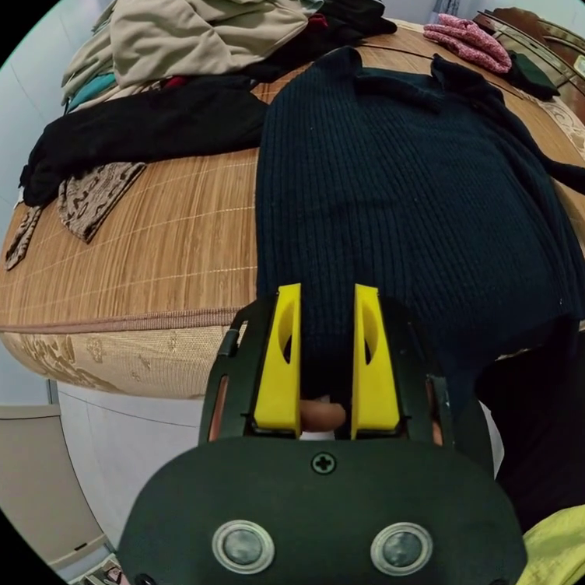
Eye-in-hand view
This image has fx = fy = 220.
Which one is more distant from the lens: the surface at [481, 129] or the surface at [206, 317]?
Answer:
The surface at [481, 129].
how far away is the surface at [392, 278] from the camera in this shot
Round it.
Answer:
21cm.
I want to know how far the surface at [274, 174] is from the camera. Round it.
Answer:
25cm.
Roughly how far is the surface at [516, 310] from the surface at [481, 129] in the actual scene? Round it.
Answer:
42cm.
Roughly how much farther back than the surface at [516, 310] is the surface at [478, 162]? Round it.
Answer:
7cm.
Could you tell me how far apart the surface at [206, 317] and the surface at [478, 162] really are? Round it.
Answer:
49cm.
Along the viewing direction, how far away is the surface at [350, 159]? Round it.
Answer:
26cm.
